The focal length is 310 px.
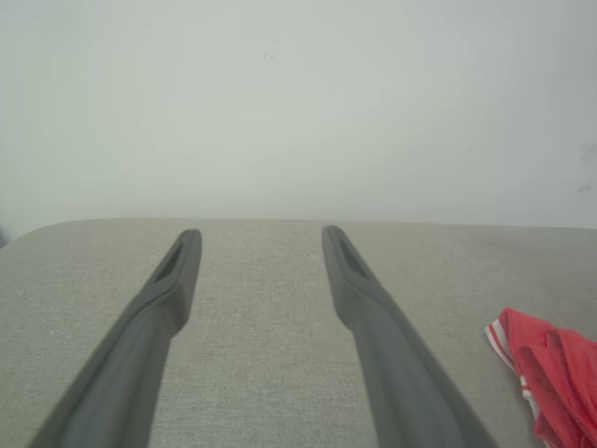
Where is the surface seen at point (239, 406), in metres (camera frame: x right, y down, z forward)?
(-0.045, 0.138, 0.228)

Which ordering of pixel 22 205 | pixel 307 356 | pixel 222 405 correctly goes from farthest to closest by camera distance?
pixel 22 205
pixel 307 356
pixel 222 405

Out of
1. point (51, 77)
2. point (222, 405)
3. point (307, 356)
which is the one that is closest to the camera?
point (222, 405)

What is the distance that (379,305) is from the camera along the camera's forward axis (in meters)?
0.074

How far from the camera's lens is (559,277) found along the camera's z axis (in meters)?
0.397

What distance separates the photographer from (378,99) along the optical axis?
0.608 m

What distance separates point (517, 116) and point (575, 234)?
0.267m

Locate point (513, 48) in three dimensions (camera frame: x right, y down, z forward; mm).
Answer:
(413, -337, 584)

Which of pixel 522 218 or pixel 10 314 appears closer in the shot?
pixel 10 314

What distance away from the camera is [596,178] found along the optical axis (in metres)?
0.726

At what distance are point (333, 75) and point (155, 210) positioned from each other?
1.609 ft

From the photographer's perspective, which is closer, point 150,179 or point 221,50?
point 221,50

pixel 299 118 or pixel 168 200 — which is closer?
pixel 299 118

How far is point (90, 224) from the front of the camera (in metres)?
0.478

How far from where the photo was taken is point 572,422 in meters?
0.217

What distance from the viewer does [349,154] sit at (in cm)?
65.6

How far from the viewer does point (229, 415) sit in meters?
0.222

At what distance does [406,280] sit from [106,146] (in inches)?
25.06

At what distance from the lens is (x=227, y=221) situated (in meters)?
0.505

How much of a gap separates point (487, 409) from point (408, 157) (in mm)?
524

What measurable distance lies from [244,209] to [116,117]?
12.91 inches

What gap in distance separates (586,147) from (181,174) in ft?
2.964

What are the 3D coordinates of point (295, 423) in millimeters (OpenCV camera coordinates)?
(-3, 144, 222)
